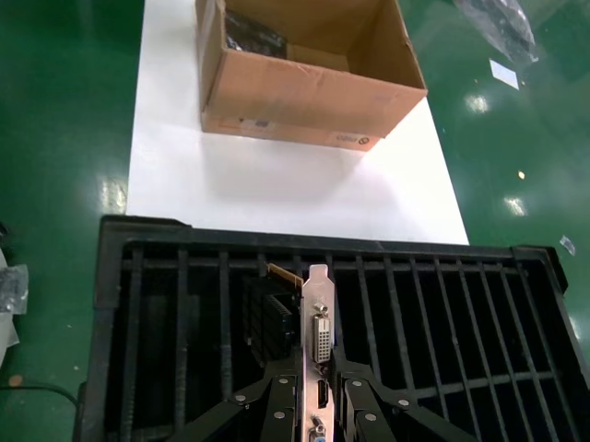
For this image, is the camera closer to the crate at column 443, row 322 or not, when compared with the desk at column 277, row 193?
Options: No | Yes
Yes
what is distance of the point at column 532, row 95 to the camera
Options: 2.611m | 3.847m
2.611m
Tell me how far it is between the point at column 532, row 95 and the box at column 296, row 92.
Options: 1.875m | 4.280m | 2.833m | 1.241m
2.833m
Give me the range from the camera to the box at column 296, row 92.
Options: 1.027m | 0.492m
0.492m
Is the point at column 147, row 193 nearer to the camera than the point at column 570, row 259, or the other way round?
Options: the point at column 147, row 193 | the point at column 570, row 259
the point at column 147, row 193
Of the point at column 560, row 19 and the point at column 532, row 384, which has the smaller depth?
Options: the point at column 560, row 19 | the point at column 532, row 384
the point at column 532, row 384
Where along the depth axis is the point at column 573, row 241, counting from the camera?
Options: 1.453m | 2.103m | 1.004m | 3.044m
2.103m
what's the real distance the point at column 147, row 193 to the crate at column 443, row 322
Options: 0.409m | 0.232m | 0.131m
0.409m
